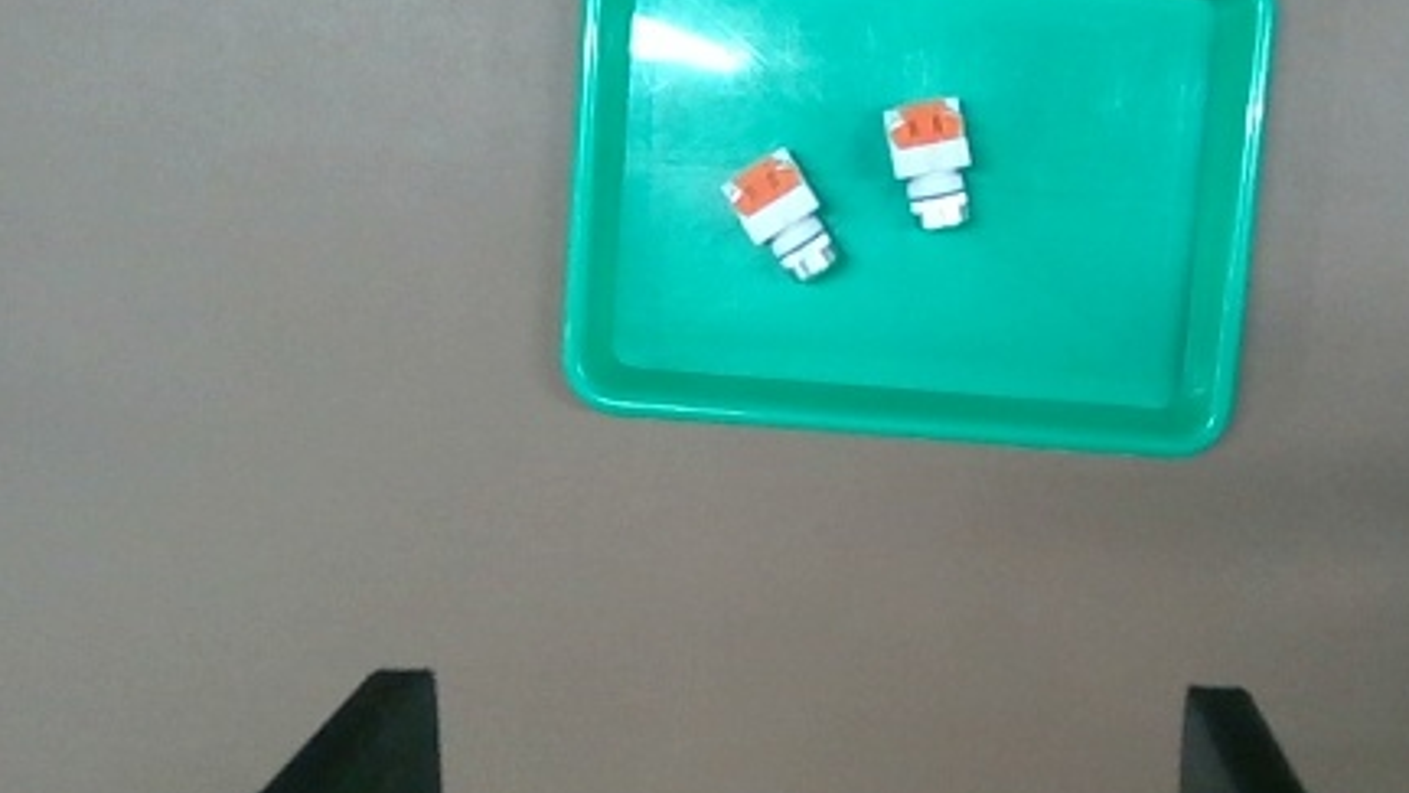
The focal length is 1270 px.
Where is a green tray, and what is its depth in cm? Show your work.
Pixel: (1071, 318)
Opposite edges: (580, 151), (1252, 211)
Apparent size = √((1252 − 580)² + (211 − 151)²) = 675 px
Actual size ≈ 33.7 cm
Depth = focal length × actual size ÷ apparent size = 1270 × 33.7 ÷ 675 = 63.4 cm
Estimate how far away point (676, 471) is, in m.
0.66
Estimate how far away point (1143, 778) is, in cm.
68.7
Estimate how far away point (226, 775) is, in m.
0.67
